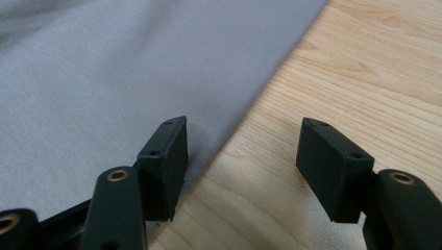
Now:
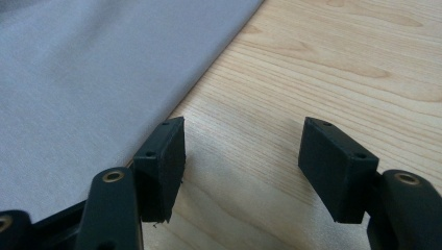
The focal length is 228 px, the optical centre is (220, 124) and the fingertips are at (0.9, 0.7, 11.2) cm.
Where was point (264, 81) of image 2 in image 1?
[325, 102]
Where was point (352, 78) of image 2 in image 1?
[418, 105]
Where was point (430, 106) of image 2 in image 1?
out of view
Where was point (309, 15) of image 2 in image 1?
[365, 33]
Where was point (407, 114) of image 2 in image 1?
out of view
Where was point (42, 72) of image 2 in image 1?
[95, 76]
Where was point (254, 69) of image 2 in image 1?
[314, 88]
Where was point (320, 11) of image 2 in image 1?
[377, 31]
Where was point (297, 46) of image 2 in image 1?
[356, 66]
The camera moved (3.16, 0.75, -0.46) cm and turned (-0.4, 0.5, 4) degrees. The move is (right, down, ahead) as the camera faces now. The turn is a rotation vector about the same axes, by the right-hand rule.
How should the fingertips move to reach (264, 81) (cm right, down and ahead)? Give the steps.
Same point in image 1: (325, 102)
Lens distortion: small
Without the rotation = (325, 102) rotated by (0.4, -0.5, -4) degrees = (321, 93)
Disparity in x = 321 - 264 = 57 px
Pixels from centre = 321 - 220 = 101 px
Depth = (focal length · move right - pixels from centre · move ahead) / disparity = (228 · 3.16 - 101 · (-0.46)) / 57 = (720.48 - (-46.46)) / 57 = 766.94 / 57 = 13.5 cm
Right of the camera = (x - centre x) · depth / focal length = (264 - 220) · 13.5 / 228 = 2.6 cm
Down from the camera = (y - centre y) · depth / focal length = (81 - 124) · 13.5 / 228 = -2.5 cm
Offset = (right, down, depth) - fingertips = (2.6, -2.5, 13.5) - (0.9, 0.7, 11.2) = (1.7, -3.2, 2.3) cm
Would the fingertips close on that exact spot? no
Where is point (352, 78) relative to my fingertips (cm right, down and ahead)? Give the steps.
Same point in image 1: (418, 105)
Lens distortion: small
Without the rotation = (418, 105) rotated by (0.4, -0.5, -4) degrees = (413, 90)
Disparity in x = 413 - 352 = 61 px
Pixels from centre = 413 - 220 = 193 px
Depth = (focal length · move right - pixels from centre · move ahead) / disparity = (228 · 3.16 - 193 · (-0.46)) / 61 = (720.48 - (-88.78)) / 61 = 809.26 / 61 = 13.3 cm
Right of the camera = (x - centre x) · depth / focal length = (352 - 220) · 13.3 / 228 = 7.7 cm
Down from the camera = (y - centre y) · depth / focal length = (78 - 124) · 13.3 / 228 = -2.7 cm
Offset = (right, down, depth) - fingertips = (7.7, -2.7, 13.3) - (0.9, 0.7, 11.2) = (6.8, -3.4, 2.1) cm
Would the fingertips close on that exact spot? no
